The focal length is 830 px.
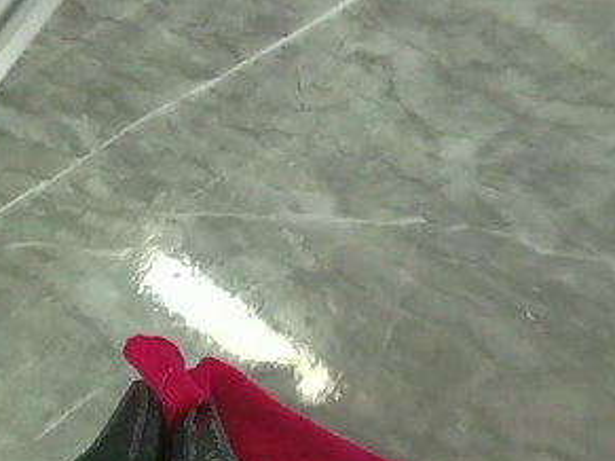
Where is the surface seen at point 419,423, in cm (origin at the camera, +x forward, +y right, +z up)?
(29.2, 3.9, -6.8)

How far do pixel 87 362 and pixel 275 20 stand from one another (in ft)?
0.47

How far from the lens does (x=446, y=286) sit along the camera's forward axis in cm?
30.2

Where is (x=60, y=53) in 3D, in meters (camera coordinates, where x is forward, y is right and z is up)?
(0.309, -0.093, 0.066)

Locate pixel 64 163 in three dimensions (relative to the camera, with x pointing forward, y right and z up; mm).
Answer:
(301, -90, 25)

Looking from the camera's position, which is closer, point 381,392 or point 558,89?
point 381,392

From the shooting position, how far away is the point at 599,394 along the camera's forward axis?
0.30 meters

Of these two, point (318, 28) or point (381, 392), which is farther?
point (318, 28)

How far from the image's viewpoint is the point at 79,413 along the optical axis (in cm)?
28.4

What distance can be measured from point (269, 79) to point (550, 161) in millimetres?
106

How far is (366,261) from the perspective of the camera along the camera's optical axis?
0.30 metres

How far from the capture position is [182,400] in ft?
0.43

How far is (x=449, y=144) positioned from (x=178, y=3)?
11.3 centimetres

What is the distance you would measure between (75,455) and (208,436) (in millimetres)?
189

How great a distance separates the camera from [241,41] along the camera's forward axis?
31.4 centimetres

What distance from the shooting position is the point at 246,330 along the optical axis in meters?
0.29

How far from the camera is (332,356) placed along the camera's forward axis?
29.4 cm

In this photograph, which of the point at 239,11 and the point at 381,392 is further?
the point at 239,11

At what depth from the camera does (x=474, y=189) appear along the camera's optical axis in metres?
0.31

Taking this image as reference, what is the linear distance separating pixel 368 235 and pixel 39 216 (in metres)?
0.12

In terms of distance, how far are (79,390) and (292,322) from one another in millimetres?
80
